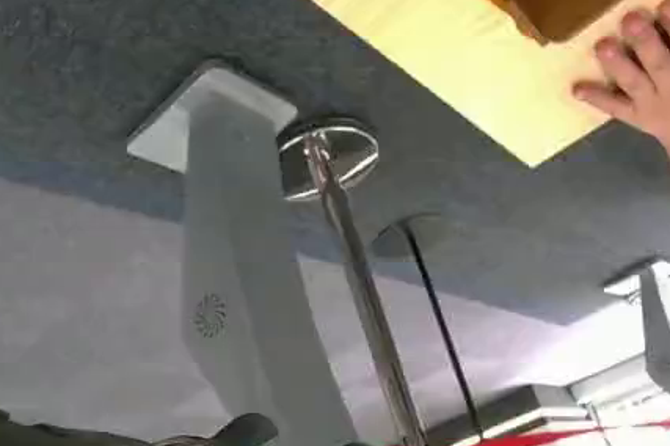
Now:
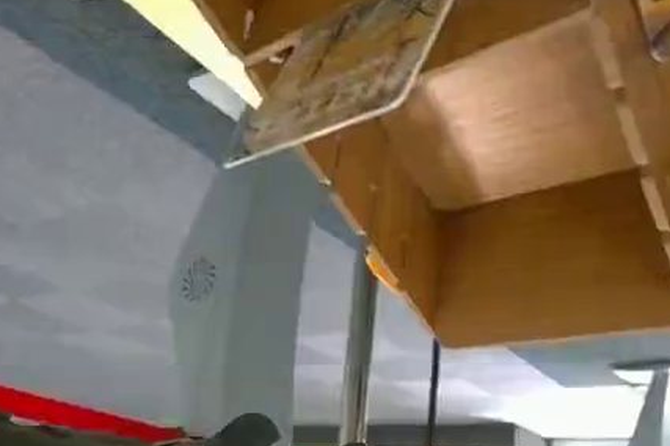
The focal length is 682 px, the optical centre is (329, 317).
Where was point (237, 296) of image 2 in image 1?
[254, 312]
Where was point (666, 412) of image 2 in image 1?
[666, 310]
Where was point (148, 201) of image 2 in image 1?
[122, 288]
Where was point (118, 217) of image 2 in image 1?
[98, 316]
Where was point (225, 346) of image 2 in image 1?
[261, 361]
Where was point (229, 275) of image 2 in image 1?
[239, 297]
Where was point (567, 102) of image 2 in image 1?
out of view
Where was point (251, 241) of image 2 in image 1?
[246, 259]
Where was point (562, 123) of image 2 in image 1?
out of view
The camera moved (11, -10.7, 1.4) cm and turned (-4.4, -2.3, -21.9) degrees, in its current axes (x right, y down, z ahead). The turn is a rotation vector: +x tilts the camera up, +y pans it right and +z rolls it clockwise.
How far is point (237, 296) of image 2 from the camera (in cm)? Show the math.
Match in image 1: (254, 312)
Lens distortion: small
With the camera's turn undone = (254, 312) rotated by (4.4, 2.3, 21.9) degrees = (298, 238)
Shift in x = 298 - 237 = 61 px
Pixels from centre = 298 - 329 = -31 px
Depth = (focal length * move right - pixels from centre * move ahead) / shift = (682 * 11 - (-31) * 1.4) / 61 = (7502 - (-43.4)) / 61 = 7545.4 / 61 = 123.7 cm
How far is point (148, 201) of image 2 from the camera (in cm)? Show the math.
Match in image 1: (122, 288)
Lens distortion: small
With the camera's turn undone = (122, 288) rotated by (4.4, 2.3, 21.9) degrees = (184, 167)
Shift in x = 184 - 148 = 36 px
Pixels from centre = 184 - 329 = -145 px
Depth = (focal length * move right - pixels from centre * move ahead) / shift = (682 * 11 - (-145) * 1.4) / 36 = (7502 - (-203)) / 36 = 7705 / 36 = 214.0 cm
